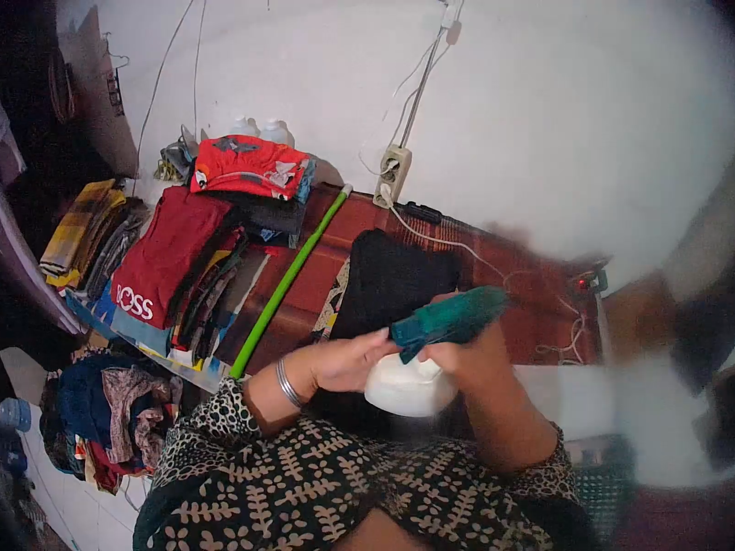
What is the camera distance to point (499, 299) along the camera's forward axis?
0.20 m

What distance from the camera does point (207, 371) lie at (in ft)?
1.67

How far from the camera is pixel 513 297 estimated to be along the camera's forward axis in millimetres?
702

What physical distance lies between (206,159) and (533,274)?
3.001 feet

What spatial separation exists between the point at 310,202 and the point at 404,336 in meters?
0.74

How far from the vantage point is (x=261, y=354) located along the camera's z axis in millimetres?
546

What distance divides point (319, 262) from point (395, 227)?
0.25 meters

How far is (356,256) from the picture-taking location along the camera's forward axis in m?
0.56

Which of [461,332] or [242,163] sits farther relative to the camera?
[242,163]

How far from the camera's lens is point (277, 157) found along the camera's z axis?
60.9cm

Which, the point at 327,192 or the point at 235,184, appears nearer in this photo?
the point at 235,184

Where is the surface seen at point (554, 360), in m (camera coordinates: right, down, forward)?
(0.476, 0.214, 0.584)

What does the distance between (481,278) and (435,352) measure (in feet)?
1.98

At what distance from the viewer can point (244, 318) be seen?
22.78 inches

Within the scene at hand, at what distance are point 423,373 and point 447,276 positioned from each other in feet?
1.17

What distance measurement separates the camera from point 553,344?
625 millimetres

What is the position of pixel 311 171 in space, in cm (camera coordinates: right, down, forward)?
(-13.6, -25.0, 64.0)

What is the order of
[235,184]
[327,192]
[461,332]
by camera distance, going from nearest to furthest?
[461,332]
[235,184]
[327,192]

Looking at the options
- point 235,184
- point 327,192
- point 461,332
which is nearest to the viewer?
point 461,332

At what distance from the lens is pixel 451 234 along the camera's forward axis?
2.664 ft

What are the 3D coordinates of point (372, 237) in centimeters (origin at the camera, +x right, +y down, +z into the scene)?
(1.0, -7.8, 58.3)

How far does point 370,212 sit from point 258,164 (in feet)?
1.22
